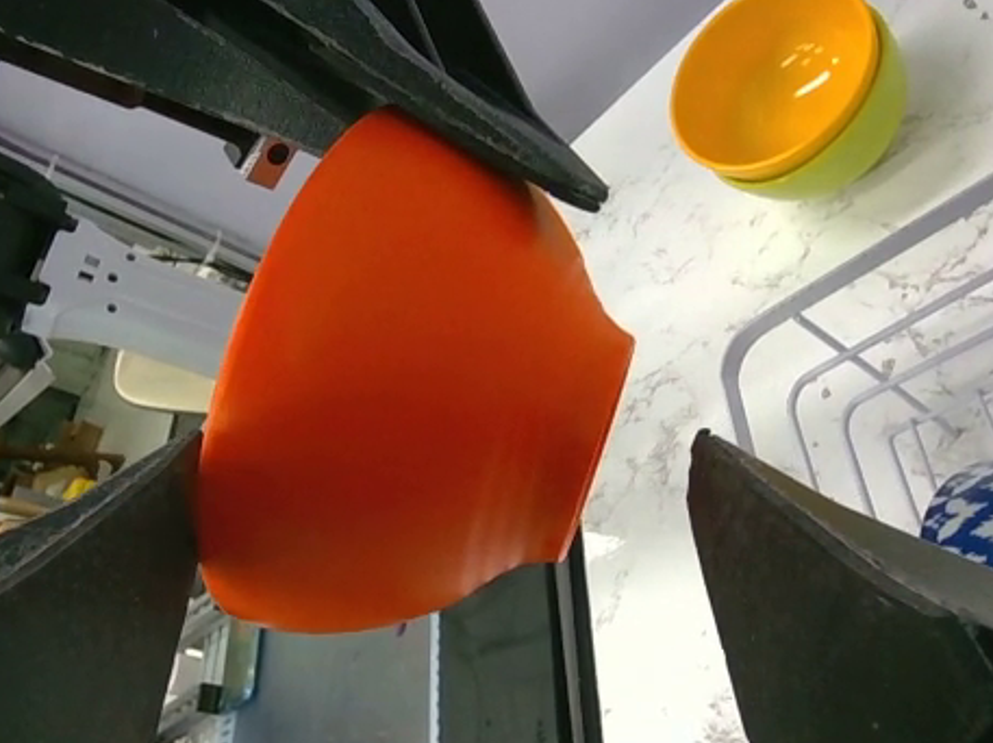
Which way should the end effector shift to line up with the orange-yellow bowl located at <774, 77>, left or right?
Right

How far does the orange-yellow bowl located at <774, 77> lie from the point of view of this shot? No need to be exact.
19 inches

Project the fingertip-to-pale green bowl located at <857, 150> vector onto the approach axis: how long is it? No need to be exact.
10 inches

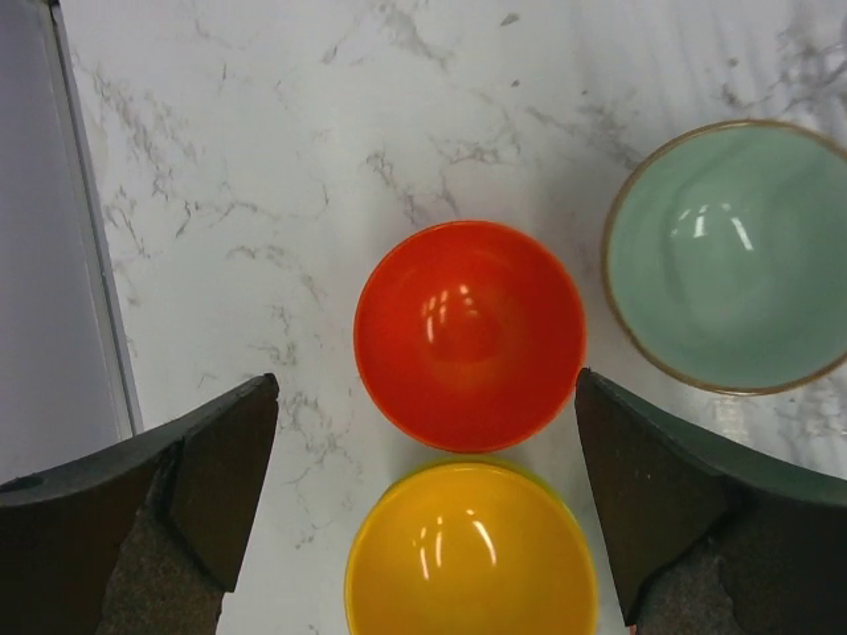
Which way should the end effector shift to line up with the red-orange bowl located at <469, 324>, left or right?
Right

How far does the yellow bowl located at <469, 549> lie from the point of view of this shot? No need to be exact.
10 inches

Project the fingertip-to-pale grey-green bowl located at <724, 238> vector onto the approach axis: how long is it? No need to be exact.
5 inches

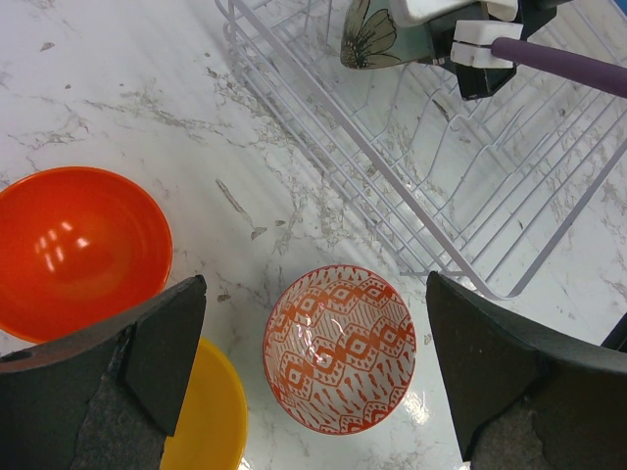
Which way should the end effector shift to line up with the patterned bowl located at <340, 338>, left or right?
Right

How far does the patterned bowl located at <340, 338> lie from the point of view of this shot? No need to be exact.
13 inches

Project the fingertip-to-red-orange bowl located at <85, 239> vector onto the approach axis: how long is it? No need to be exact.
3 inches

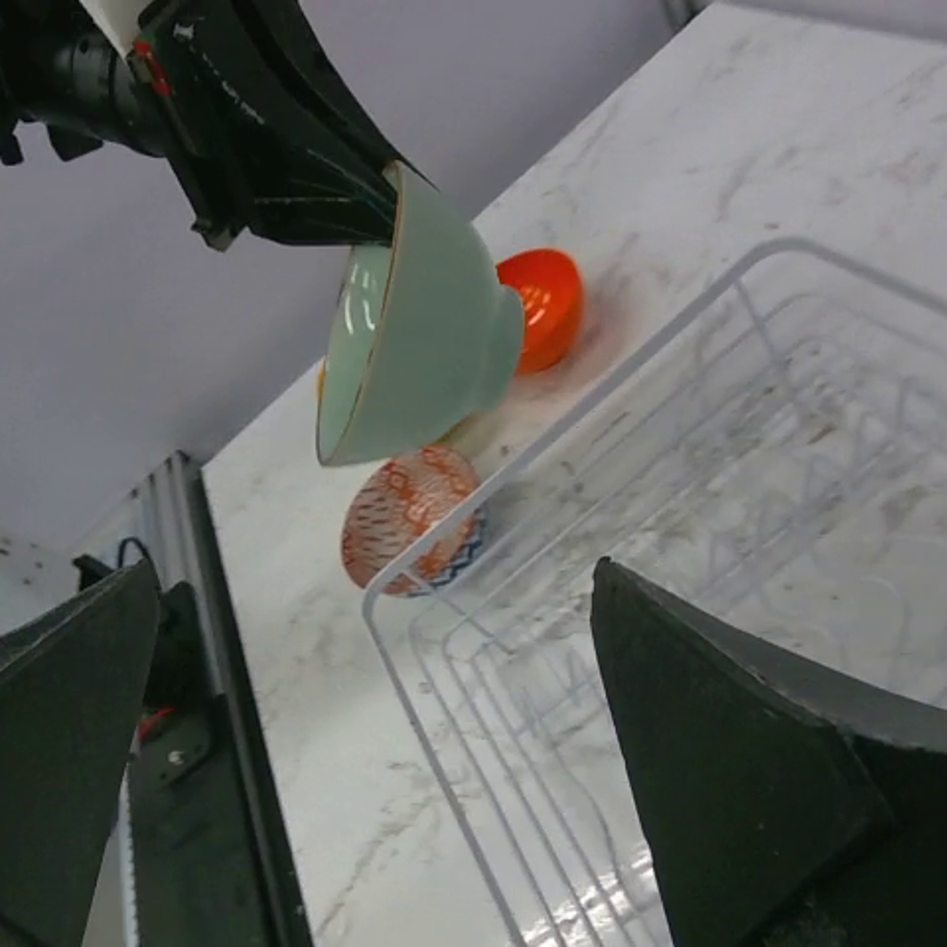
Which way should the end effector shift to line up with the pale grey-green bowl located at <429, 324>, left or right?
Right

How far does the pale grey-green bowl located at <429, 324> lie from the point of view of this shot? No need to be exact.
10 inches

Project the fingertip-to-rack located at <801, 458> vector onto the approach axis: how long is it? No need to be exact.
8 inches

